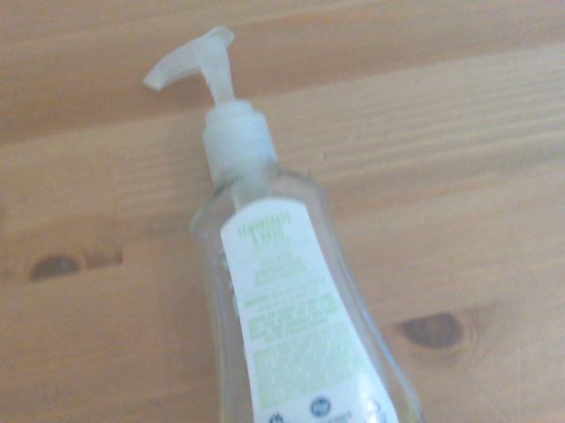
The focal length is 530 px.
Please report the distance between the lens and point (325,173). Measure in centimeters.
About 23.6 cm.
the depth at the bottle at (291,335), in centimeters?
About 18.2 cm.
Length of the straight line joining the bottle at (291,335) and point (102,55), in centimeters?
About 15.3 cm.
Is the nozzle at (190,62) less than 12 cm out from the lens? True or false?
False.
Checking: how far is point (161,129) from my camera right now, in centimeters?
About 23.6 cm.
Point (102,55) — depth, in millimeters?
About 242 mm.
